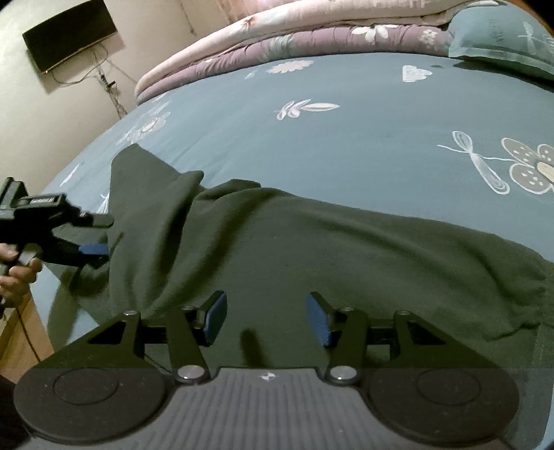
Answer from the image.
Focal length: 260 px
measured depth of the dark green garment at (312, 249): 16.7 cm.
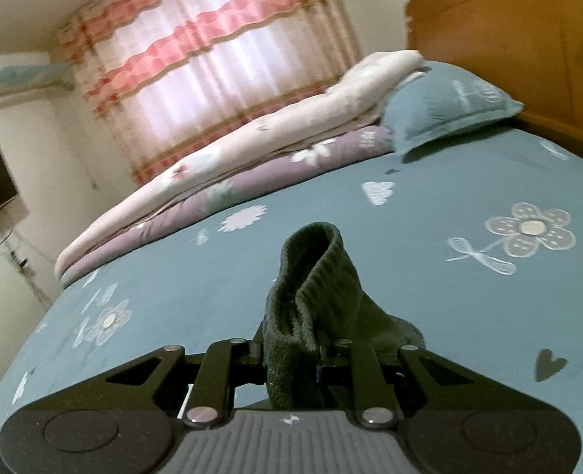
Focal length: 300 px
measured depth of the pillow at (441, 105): 67.1 cm.
